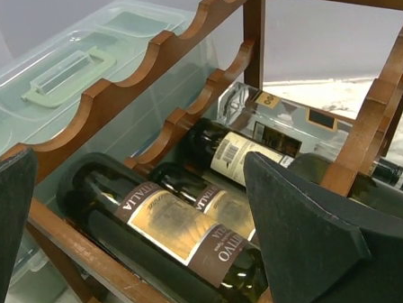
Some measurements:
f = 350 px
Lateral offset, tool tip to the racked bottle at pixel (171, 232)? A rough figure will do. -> Roughly 2 centimetres to the right for the racked bottle at pixel (171, 232).
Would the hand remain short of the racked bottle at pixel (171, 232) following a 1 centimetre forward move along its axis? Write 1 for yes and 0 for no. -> 1
